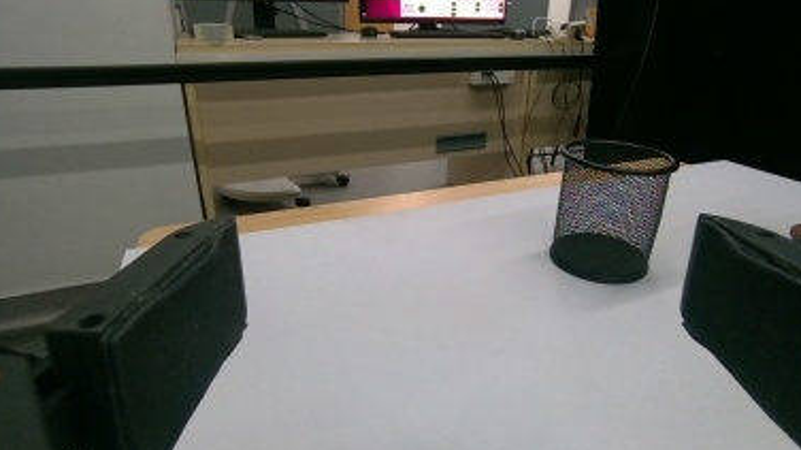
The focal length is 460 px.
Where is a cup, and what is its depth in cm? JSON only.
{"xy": [616, 175], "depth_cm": 33.8}
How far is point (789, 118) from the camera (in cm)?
129.9
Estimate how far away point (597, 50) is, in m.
1.493
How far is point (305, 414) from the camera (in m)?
0.242
